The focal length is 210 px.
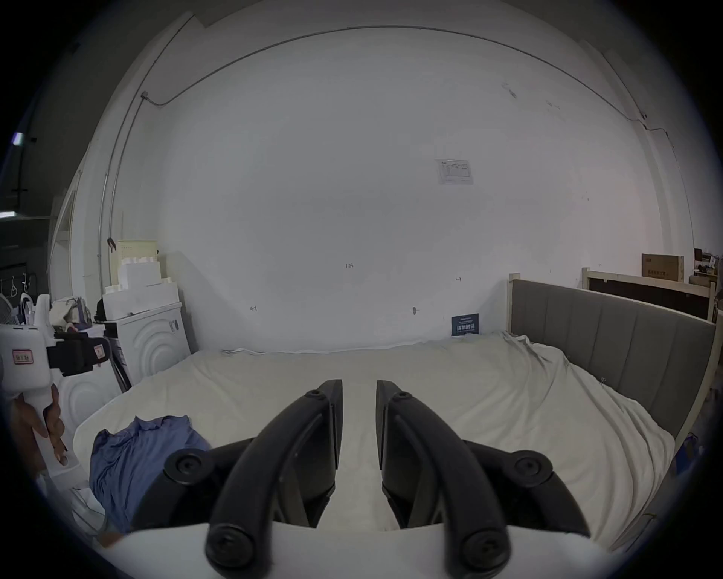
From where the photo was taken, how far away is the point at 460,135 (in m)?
1.040

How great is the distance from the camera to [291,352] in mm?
1152

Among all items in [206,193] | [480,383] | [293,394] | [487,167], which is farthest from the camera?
[206,193]

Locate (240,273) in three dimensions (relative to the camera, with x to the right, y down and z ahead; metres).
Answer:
(-0.775, -0.104, 1.234)

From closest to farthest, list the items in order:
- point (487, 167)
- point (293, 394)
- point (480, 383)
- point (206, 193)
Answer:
point (480, 383) < point (293, 394) < point (487, 167) < point (206, 193)

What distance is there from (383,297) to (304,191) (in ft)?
2.542

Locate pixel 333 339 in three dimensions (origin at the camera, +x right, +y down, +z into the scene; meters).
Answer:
(-0.163, 0.295, 1.231)

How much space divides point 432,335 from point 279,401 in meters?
0.895

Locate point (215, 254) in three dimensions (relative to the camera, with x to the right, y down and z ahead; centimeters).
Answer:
(-100.1, -24.2, 123.3)

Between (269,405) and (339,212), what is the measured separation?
3.313 ft

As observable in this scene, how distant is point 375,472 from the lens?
369mm

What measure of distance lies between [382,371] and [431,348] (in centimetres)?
32.3

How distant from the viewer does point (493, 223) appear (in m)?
1.095

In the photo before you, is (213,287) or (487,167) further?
(213,287)

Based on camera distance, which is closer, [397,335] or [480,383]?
[480,383]

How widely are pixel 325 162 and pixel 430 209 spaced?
2.233ft

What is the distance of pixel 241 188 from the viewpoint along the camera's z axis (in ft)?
3.831

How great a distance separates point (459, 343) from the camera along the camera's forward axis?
3.338ft

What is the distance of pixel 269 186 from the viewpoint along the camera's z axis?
3.793 ft

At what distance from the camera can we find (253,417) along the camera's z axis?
0.565 meters

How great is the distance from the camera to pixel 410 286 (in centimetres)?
117.5

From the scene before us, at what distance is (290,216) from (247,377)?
903 mm

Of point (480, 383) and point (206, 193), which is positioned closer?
point (480, 383)
